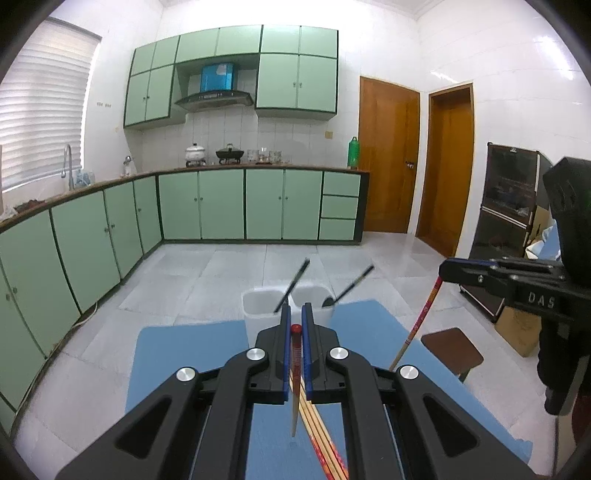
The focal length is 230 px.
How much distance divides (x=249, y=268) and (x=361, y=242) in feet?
4.20

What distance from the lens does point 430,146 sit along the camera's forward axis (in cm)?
223.8

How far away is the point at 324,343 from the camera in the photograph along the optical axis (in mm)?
86

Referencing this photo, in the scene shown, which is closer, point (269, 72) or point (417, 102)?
point (269, 72)

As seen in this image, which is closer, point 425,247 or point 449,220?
point 449,220

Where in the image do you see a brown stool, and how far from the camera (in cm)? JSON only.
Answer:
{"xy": [452, 349], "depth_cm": 67.7}

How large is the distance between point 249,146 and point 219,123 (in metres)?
0.45

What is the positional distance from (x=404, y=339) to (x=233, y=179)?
6.273ft

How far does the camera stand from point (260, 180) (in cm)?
196.3

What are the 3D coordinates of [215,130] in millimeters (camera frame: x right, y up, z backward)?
(-894, 1346, -2165)

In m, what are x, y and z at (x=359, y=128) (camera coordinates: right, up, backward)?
(0.746, 1.420, -2.275)

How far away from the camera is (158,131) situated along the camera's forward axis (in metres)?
2.07

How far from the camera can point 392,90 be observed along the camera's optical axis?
81.52 inches

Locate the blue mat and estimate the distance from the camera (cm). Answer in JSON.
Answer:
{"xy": [192, 354], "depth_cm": 35.8}

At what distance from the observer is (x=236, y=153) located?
2.04m

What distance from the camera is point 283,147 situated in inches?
91.23

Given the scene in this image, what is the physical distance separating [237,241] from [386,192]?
74.15 inches

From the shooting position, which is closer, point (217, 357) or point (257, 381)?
point (257, 381)

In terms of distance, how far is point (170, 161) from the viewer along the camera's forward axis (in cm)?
223.5
